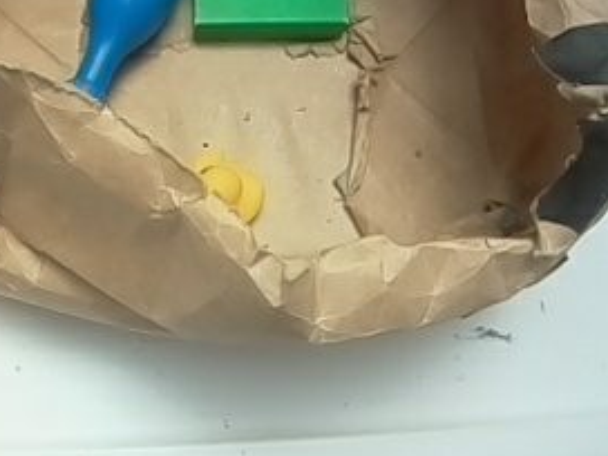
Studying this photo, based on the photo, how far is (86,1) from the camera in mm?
289

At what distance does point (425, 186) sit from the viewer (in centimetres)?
32.0

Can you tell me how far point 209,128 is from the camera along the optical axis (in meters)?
0.310

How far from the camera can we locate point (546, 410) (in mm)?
308

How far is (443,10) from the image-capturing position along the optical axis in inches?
13.21

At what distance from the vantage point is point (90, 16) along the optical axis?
285 millimetres

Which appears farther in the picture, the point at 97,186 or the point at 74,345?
the point at 74,345

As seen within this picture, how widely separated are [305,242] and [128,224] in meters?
0.130

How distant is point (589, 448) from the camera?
1.011 ft

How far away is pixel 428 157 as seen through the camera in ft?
1.060

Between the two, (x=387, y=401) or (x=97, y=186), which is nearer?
(x=97, y=186)

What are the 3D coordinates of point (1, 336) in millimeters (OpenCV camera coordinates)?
(-117, 42, 274)

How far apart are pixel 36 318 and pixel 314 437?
0.119 metres

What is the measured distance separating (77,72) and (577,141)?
0.173 meters

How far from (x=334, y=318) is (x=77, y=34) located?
18.5 cm

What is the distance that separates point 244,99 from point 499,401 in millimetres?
157

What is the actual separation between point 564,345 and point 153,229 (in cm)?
19.9

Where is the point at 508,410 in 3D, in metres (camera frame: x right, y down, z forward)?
(0.080, 0.071, 0.306)

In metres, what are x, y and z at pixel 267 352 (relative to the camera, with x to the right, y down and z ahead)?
(-0.013, 0.048, 0.292)

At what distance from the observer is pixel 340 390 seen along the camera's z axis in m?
0.295
